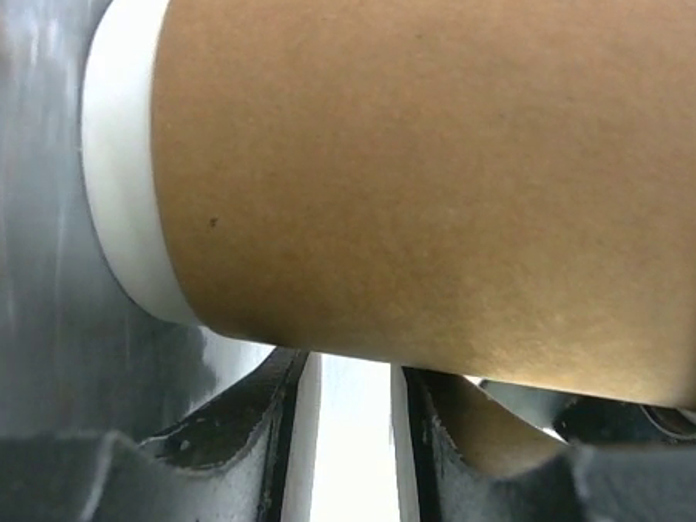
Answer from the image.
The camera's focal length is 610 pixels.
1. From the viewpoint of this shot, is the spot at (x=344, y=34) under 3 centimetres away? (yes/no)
No
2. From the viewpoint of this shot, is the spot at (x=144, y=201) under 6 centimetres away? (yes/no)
No
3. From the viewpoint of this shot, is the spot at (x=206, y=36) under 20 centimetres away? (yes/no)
Yes
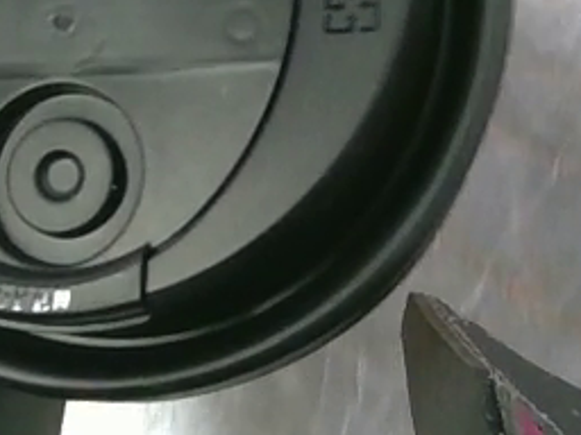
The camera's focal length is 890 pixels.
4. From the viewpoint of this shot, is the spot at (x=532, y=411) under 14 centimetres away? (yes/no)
Yes
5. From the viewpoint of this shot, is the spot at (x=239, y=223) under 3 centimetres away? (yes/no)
No
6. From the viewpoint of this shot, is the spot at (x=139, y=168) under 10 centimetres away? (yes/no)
Yes
